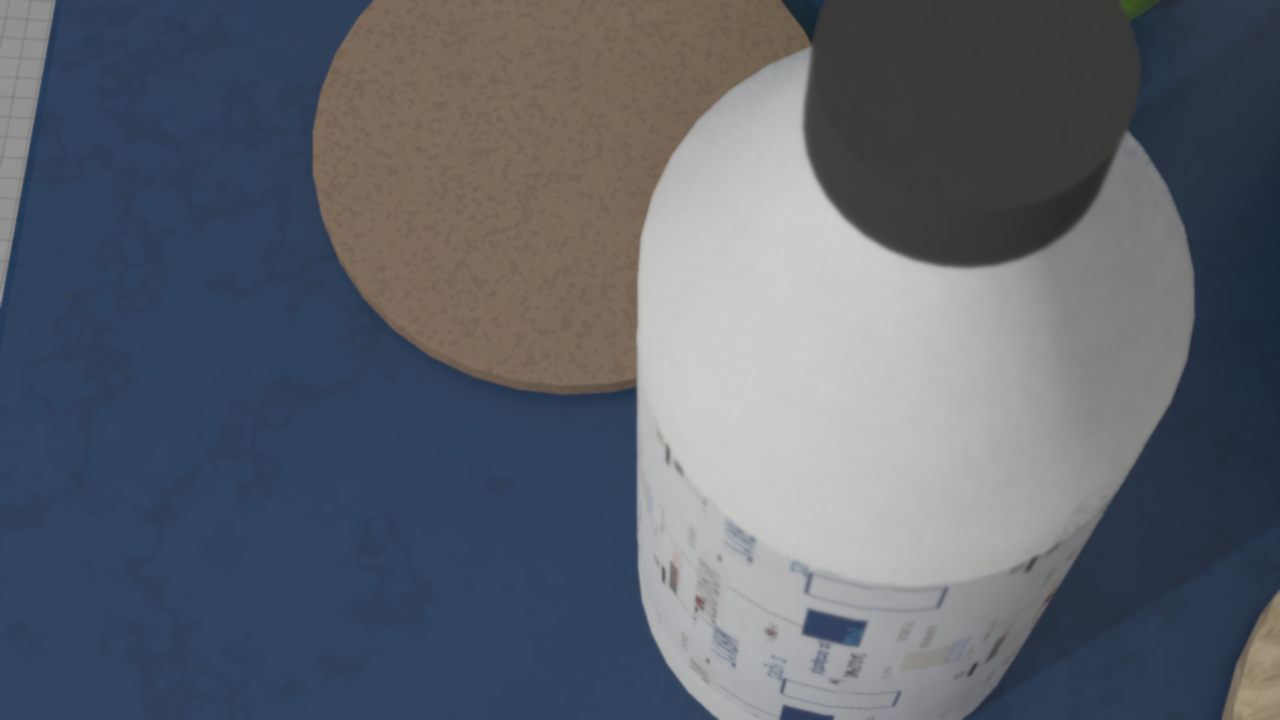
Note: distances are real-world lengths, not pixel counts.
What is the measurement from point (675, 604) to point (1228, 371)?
11.0 cm

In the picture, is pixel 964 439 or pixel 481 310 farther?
pixel 481 310

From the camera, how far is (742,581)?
28.2 cm

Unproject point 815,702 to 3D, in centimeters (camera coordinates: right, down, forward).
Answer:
(2.4, 4.7, 31.9)

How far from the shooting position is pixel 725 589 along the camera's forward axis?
0.290 m

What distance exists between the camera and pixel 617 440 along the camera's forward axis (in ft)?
1.216

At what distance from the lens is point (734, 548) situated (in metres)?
0.272

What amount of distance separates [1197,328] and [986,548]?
13.9cm

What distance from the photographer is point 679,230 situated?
0.252 meters

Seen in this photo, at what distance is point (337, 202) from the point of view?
38.2 cm

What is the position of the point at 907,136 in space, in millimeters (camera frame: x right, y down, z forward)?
(24, -20, 209)

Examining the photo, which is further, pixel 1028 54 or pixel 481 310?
pixel 481 310

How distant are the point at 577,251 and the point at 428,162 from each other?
0.097 feet

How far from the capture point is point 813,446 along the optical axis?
242 millimetres

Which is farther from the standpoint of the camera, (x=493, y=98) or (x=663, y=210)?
(x=493, y=98)

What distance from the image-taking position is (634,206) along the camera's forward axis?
15.01 inches

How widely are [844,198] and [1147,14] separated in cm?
19.9

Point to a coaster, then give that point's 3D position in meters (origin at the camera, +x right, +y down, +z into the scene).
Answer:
(520, 167), at (-0.020, -0.032, 0.384)
